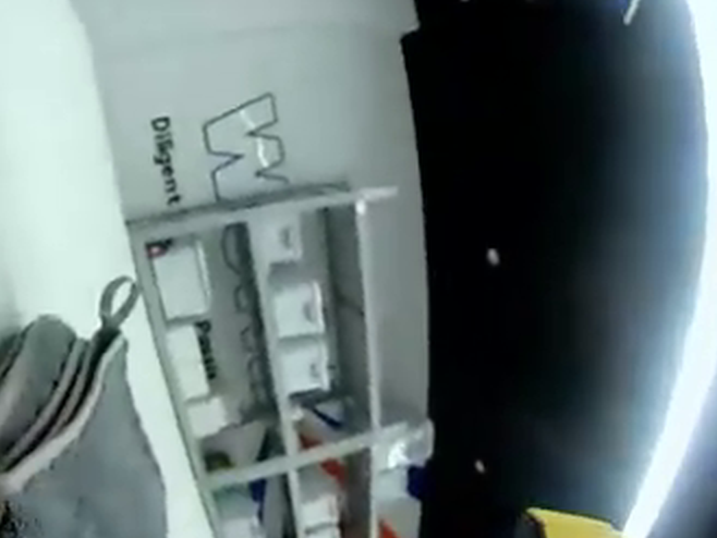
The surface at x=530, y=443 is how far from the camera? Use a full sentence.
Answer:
Looking through the camera, the surface at x=530, y=443 is about 286 centimetres away.
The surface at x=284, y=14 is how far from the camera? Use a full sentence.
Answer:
Looking through the camera, the surface at x=284, y=14 is about 235 centimetres away.
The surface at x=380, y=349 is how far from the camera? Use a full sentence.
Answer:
Looking through the camera, the surface at x=380, y=349 is about 342 centimetres away.
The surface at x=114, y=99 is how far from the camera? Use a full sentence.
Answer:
Looking through the camera, the surface at x=114, y=99 is about 222 centimetres away.
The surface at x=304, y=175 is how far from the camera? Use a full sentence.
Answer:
Looking through the camera, the surface at x=304, y=175 is about 284 centimetres away.
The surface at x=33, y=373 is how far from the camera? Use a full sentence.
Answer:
Looking through the camera, the surface at x=33, y=373 is about 17 centimetres away.
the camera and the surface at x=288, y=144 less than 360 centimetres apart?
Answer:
yes
